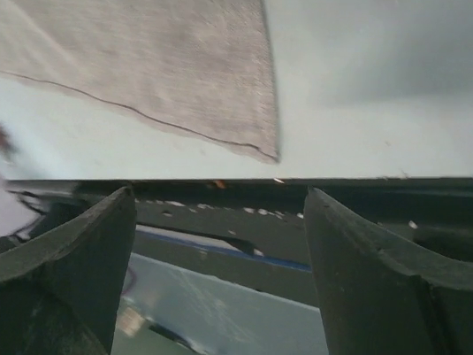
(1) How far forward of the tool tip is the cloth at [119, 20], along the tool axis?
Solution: 10.4 cm.
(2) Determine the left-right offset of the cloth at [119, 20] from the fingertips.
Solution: Left by 5.4 cm.
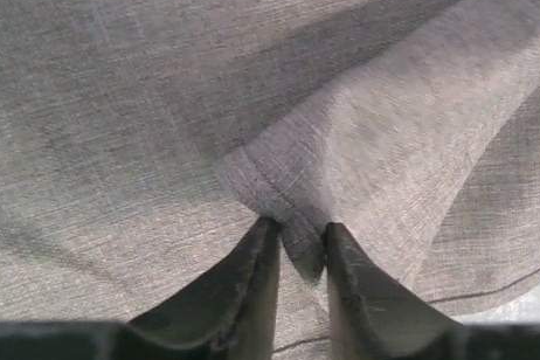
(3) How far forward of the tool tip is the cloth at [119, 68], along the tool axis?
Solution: 2.7 cm.
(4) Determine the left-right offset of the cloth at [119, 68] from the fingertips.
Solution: Left by 4.9 cm.
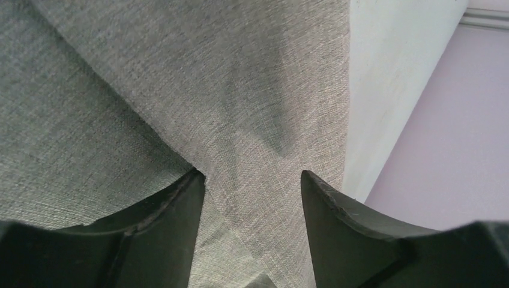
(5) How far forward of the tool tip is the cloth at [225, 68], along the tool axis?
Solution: 2.4 cm.
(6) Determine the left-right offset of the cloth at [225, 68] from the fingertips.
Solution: Left by 1.3 cm.
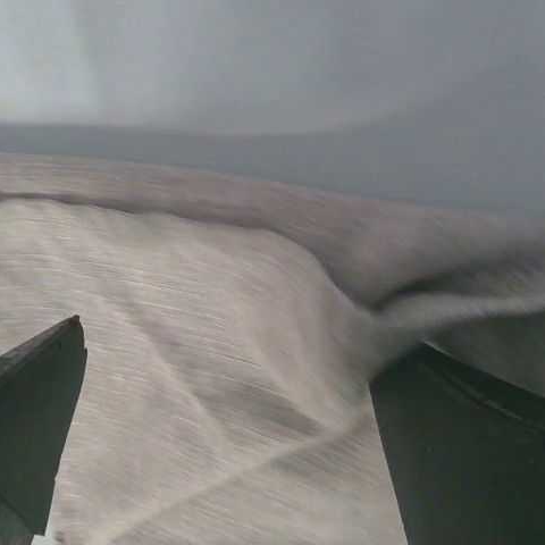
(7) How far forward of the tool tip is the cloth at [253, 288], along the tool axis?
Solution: 1.3 cm.
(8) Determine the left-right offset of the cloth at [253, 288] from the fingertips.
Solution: Right by 1.0 cm.
